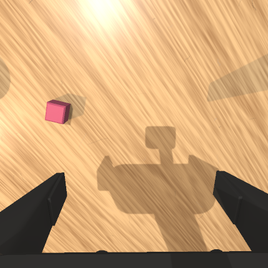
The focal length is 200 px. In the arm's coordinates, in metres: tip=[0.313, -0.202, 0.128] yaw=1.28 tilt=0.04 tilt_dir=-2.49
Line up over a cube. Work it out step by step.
Cube: at (57, 111)
Going straight down, the gripper lands at: (135, 129)
Offset right in the picture ≈ -0.085 m
Offset up in the picture ≈ 0.027 m
Picture right, in the arm's axes = (cos(yaw), sin(yaw)) = (cos(1.28), sin(1.28)) = (0.287, 0.958)
Picture up, in the arm's axes = (-sin(yaw), cos(yaw)) = (-0.958, 0.287)
Move = offset right · picture right + offset up · picture up = -0.085 · (0.287, 0.958) + 0.027 · (-0.958, 0.287) = (-0.050, -0.074) m
Target = tip + move = (0.313, -0.202) + (-0.050, -0.074) = (0.263, -0.276) m
Distance to move = √((-0.050)² + (-0.074)²) = 0.089 m
Lined up before the move (within 0.02 m)? 0.089 ≥ 0.02, so no
